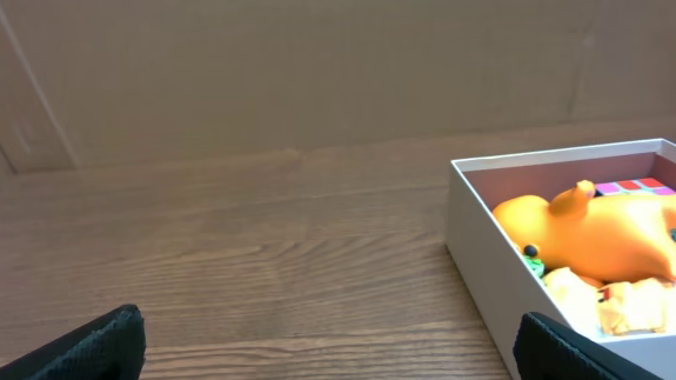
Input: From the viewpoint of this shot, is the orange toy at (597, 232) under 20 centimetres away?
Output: no
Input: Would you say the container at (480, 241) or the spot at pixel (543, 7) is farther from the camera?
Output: the spot at pixel (543, 7)
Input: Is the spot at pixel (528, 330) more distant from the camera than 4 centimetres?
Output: yes
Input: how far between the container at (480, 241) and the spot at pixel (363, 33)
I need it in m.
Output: 0.358 metres
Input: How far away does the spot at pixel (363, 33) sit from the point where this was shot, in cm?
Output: 52.7 centimetres
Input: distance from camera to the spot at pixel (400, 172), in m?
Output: 0.514 metres
